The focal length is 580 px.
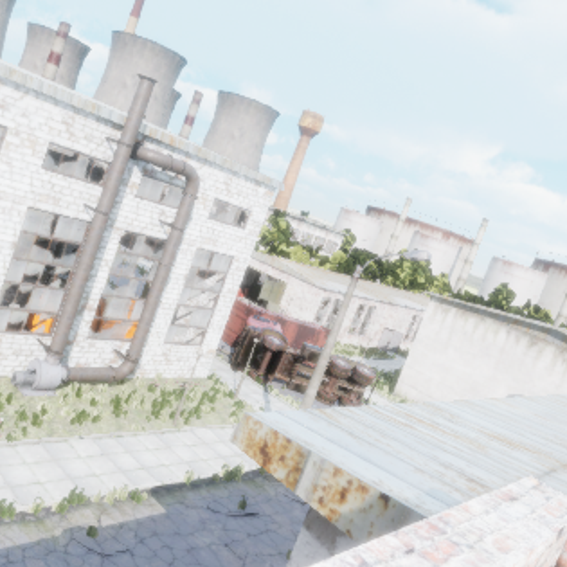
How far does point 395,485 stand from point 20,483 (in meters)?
15.4

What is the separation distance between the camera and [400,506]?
156 inches

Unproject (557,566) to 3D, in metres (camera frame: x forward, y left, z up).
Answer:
(3.15, -1.33, -1.39)

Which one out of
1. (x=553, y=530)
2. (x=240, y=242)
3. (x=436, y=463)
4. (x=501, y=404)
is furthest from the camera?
(x=240, y=242)

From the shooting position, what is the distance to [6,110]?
18494 mm

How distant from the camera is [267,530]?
19549 millimetres

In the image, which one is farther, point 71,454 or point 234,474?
point 234,474

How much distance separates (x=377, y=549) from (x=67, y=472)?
18.1m

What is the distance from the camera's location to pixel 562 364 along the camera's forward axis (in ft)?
124

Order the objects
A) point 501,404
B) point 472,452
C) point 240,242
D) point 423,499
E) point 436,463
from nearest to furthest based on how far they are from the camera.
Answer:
point 423,499, point 436,463, point 472,452, point 501,404, point 240,242

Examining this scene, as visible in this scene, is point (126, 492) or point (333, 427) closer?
point (333, 427)

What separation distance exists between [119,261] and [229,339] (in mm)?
19001

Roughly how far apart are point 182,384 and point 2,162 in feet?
46.8

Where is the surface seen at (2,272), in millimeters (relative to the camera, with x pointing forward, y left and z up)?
(20531, 10574, 423)

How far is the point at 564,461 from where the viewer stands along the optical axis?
266 inches

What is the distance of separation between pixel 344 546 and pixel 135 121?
63.5 feet

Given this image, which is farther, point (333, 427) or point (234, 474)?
point (234, 474)

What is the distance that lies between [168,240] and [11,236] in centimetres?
673

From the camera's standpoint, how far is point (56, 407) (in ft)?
70.7

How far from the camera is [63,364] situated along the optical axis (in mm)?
24155

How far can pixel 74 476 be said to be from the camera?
17.8 meters

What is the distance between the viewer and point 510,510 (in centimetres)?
285

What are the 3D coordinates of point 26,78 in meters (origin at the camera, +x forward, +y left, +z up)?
(18.38, 8.83, 7.03)
